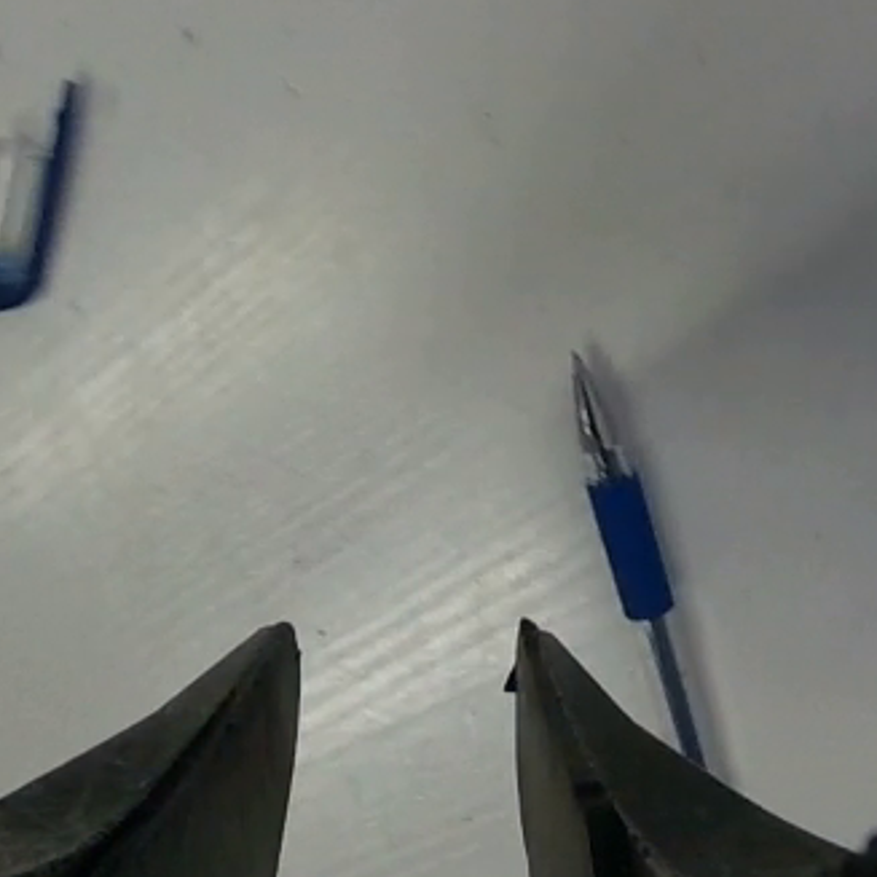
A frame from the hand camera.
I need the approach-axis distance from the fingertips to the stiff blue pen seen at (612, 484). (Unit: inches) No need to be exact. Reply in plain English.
Roughly 2 in ahead of the tips.
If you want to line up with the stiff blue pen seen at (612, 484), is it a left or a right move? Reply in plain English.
I'd say right.
